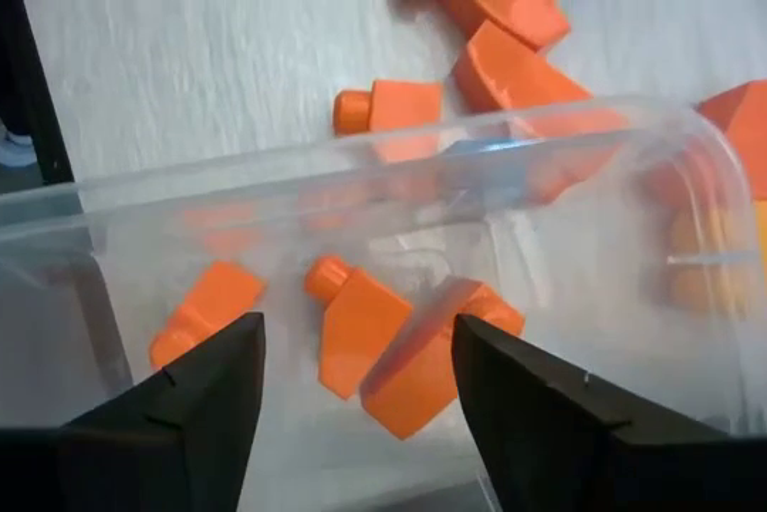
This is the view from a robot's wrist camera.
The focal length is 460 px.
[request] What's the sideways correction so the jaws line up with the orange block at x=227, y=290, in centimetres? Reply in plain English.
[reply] My estimate is 6.2 cm to the left.
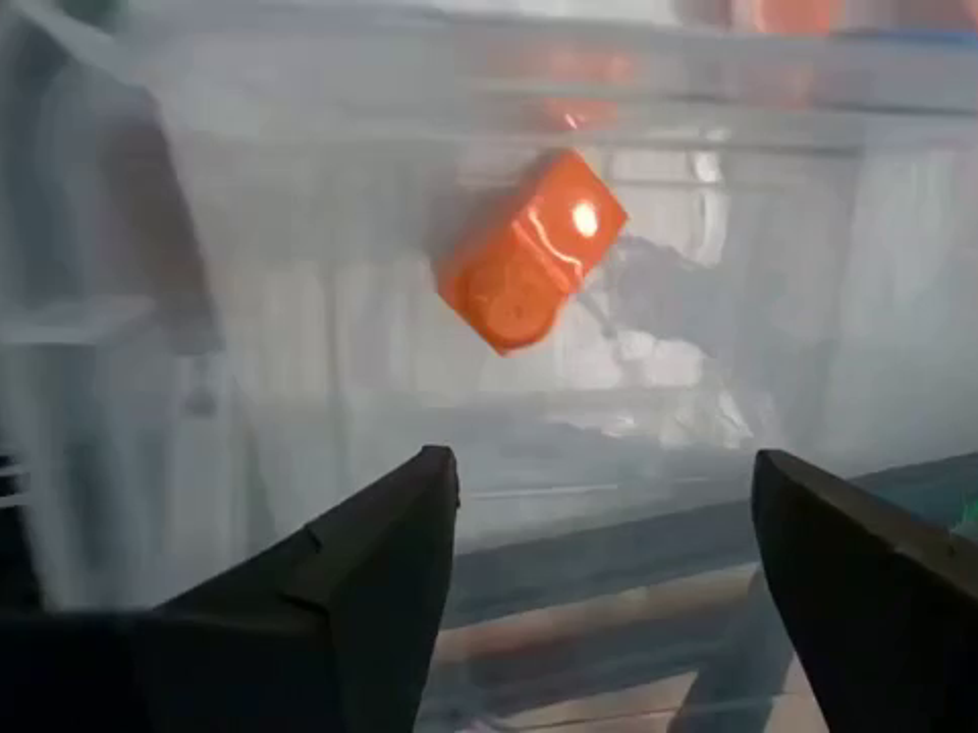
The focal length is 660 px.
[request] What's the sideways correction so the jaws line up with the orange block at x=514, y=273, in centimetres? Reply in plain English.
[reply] My estimate is 2.1 cm to the left.
